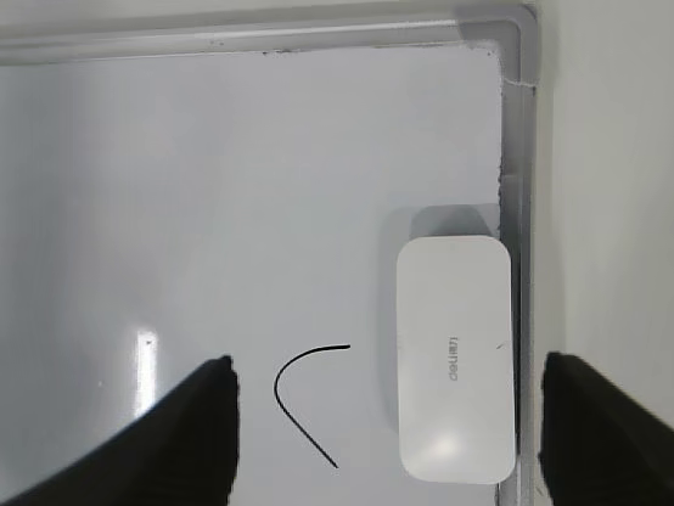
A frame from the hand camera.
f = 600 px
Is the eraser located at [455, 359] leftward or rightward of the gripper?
Right.
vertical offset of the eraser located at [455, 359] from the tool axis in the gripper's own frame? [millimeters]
113 mm down.
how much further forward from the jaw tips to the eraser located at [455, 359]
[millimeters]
186 mm.
